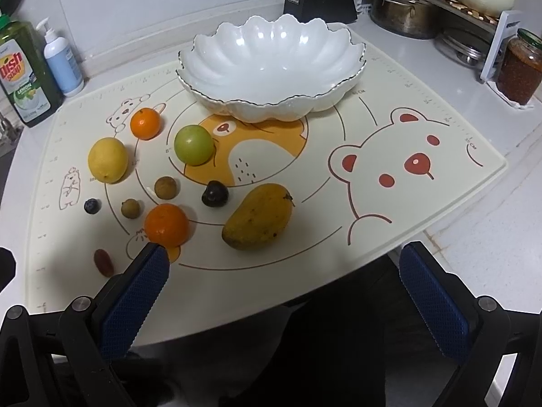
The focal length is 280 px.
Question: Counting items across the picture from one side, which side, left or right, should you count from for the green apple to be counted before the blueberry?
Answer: Right

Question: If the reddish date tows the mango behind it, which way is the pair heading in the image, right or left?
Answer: Left

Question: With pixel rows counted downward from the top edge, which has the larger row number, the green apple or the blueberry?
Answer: The blueberry

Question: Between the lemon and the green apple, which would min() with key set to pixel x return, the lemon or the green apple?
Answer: The lemon

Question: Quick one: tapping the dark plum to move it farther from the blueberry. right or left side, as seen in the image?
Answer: Left

